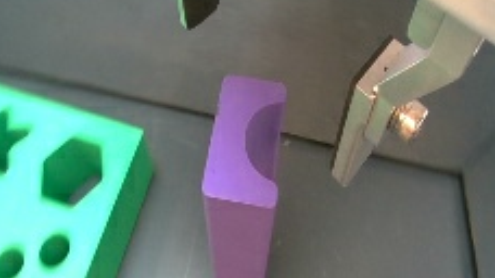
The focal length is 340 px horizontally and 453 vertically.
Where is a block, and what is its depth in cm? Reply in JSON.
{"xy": [239, 187], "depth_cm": 15.9}
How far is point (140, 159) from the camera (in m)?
0.298
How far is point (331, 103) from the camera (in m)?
0.340
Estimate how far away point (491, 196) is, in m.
0.307
